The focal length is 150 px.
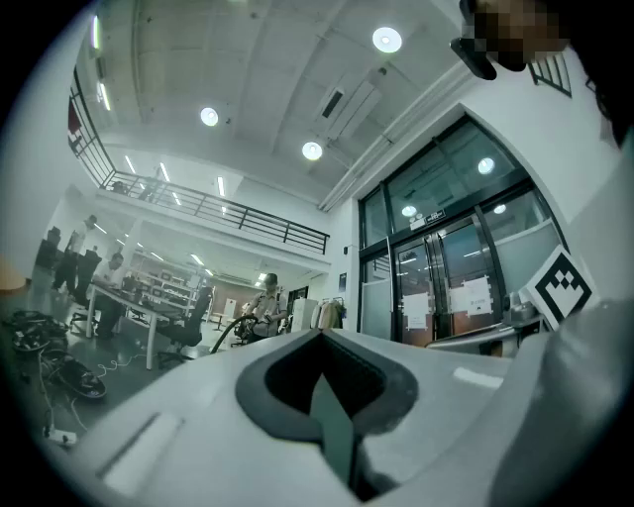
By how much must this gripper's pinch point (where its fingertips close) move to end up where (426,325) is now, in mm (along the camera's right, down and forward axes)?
(1511, 940, 1605)

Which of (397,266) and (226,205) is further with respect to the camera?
(226,205)

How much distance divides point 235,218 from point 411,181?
4300mm

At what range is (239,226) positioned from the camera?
354.8 cm

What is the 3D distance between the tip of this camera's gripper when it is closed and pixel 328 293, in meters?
3.783

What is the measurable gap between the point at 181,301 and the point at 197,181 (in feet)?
16.405

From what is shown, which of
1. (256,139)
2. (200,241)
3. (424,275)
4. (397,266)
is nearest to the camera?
(424,275)

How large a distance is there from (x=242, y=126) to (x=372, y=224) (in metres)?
4.699

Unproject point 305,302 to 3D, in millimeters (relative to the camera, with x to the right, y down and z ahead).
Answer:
(-351, 1332, 4030)

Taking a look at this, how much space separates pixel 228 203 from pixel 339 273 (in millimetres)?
3444

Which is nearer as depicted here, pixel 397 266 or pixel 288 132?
pixel 397 266

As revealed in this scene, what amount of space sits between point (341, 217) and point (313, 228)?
0.921 m

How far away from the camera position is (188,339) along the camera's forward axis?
4.419 ft

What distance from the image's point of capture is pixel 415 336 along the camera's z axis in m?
1.806

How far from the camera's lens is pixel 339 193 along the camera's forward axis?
4161mm

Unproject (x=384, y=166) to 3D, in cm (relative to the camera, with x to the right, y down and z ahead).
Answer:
(153.6, -203.5, 299.3)

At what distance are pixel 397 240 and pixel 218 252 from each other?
434.8cm

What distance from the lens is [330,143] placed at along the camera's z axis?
11.347ft

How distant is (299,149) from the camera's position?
3.947m

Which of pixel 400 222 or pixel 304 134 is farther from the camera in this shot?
pixel 304 134

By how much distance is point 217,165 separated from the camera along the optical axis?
3602mm

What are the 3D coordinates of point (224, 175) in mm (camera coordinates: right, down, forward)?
(-3465, -2925, 4611)

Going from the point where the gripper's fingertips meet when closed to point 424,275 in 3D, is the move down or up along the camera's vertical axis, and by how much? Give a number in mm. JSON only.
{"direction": "down", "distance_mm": 266}

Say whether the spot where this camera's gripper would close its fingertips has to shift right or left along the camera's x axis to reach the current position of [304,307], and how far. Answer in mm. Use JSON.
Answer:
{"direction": "left", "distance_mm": 382}

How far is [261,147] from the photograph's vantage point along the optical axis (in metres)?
3.969

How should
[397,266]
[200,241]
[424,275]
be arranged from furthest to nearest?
[200,241], [397,266], [424,275]

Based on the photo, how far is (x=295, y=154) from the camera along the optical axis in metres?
4.152
